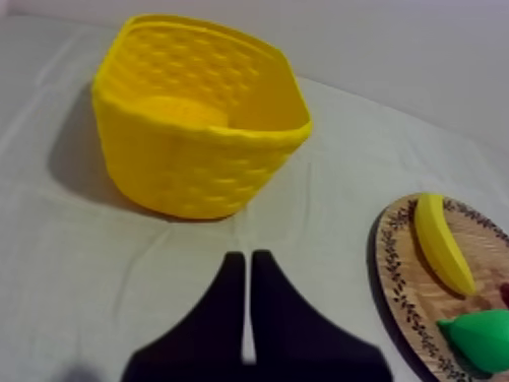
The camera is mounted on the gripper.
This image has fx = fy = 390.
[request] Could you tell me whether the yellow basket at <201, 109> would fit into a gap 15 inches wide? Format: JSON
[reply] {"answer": true}
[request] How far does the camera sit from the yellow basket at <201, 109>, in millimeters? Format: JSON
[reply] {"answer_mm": 504}
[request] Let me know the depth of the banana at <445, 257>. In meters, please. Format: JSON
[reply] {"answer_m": 0.398}
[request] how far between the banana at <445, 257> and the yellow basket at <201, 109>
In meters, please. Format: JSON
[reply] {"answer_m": 0.353}
